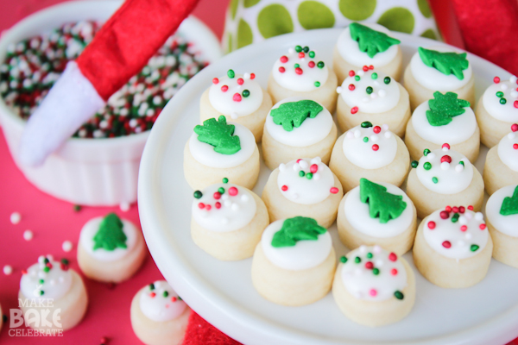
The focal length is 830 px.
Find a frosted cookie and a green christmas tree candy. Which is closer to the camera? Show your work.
Frosted cookie: at (293, 262), depth: about 25.3 cm
Green christmas tree candy: at (295, 113), depth: about 28.7 cm
Comparison: 25.3 < 28.7
Closer to the camera: frosted cookie
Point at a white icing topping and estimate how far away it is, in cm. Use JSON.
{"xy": [297, 251], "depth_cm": 25.4}
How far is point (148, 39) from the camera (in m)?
0.332
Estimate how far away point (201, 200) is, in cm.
26.9
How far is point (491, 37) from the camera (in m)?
0.346
